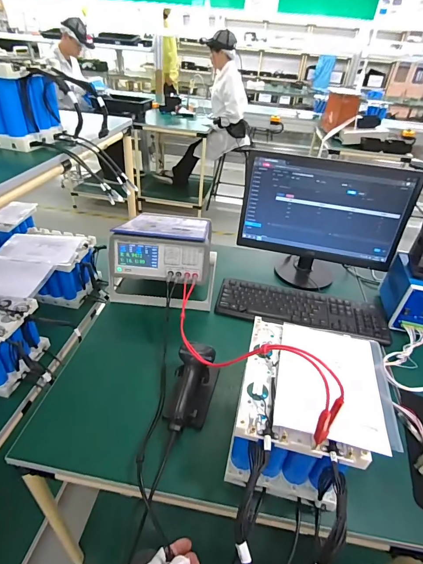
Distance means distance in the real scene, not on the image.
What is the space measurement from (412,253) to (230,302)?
475mm

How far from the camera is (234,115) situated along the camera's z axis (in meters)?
2.601

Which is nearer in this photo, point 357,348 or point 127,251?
point 357,348

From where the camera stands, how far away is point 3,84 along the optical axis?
67.7 cm

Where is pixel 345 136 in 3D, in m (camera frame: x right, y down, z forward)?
(0.996, -1.080, 2.487)

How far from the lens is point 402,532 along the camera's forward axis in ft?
1.688

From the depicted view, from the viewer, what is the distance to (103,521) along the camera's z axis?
971mm

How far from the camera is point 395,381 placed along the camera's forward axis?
2.357 feet

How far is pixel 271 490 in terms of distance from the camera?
1.678ft

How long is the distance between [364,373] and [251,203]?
574 millimetres

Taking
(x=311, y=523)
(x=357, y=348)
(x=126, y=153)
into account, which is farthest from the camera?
(x=126, y=153)

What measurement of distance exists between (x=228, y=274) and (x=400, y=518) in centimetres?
70.1

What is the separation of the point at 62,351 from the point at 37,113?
23.64 inches

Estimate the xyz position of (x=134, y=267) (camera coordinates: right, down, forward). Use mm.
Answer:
(-185, -34, 792)

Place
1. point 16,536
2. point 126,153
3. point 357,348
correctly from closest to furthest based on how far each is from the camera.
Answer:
point 357,348 → point 16,536 → point 126,153

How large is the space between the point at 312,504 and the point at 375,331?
1.537 ft

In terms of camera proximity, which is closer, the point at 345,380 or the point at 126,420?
the point at 345,380

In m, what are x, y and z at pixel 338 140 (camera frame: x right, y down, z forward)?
(0.960, -1.073, 2.539)

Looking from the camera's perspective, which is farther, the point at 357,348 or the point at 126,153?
the point at 126,153

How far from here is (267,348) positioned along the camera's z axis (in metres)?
0.438

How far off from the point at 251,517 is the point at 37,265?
790mm

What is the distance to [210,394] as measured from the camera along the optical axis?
2.174 feet

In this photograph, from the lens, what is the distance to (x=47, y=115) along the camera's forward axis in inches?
31.09
